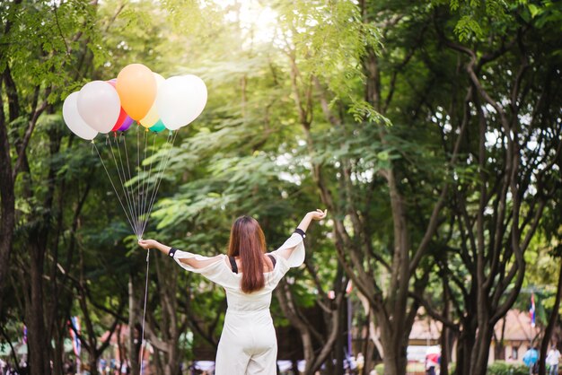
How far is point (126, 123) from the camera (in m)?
8.875
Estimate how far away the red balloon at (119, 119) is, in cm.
855.5
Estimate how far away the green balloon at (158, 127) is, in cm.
889.1
